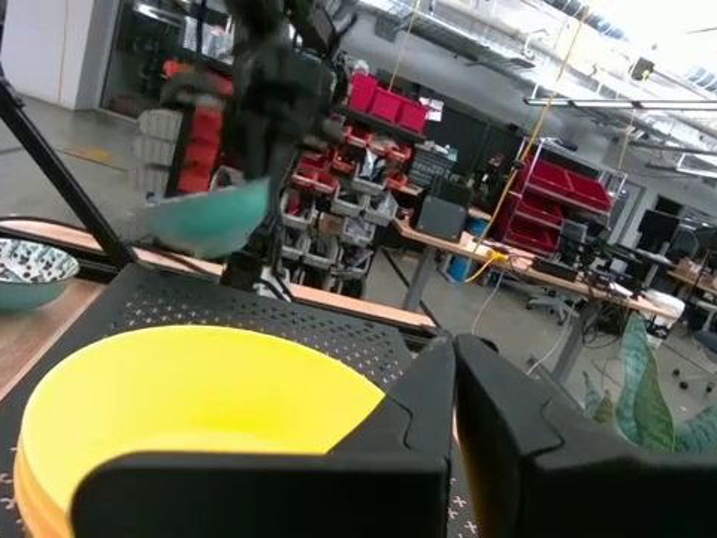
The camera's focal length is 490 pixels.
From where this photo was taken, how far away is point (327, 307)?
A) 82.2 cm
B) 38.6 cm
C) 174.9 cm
A
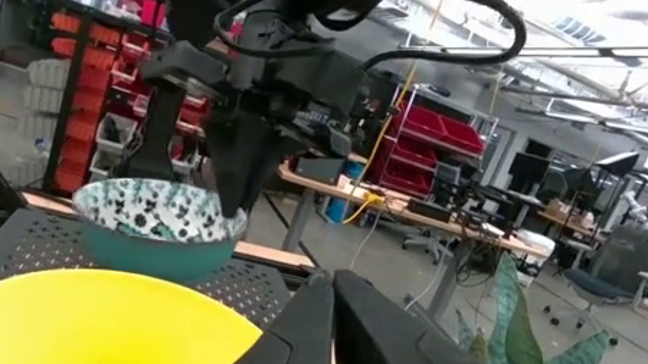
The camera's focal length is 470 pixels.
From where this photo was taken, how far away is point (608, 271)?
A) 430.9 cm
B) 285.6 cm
A
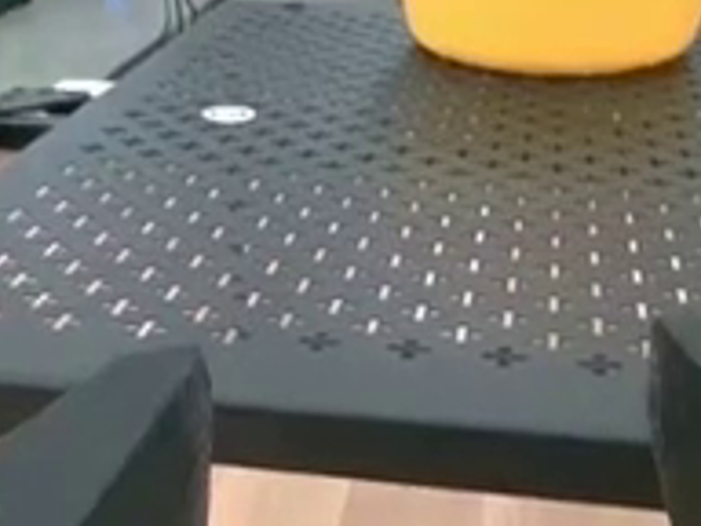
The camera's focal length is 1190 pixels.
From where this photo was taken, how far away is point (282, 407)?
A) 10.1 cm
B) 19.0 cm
B
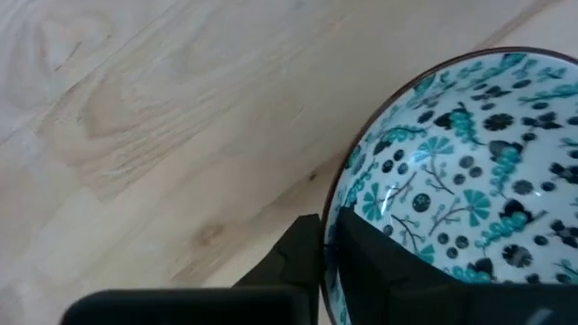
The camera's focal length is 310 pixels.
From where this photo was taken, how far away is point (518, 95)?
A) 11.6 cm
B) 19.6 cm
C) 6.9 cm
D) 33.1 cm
A
